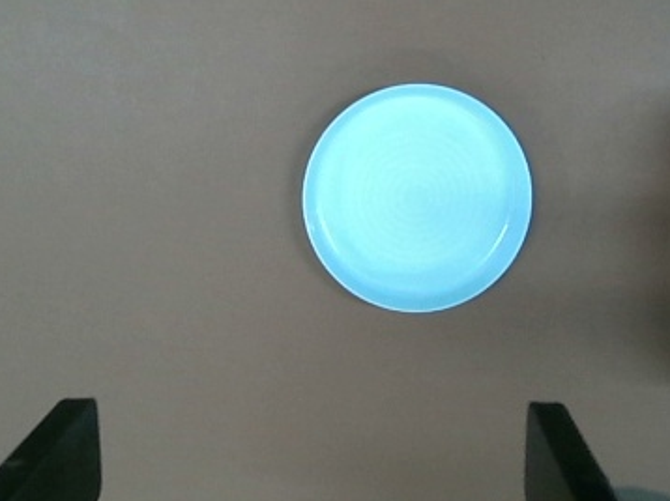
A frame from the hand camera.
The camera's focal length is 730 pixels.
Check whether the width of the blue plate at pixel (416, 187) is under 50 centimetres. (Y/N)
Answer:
Y
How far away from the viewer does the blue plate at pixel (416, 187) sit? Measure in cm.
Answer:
60.1 centimetres
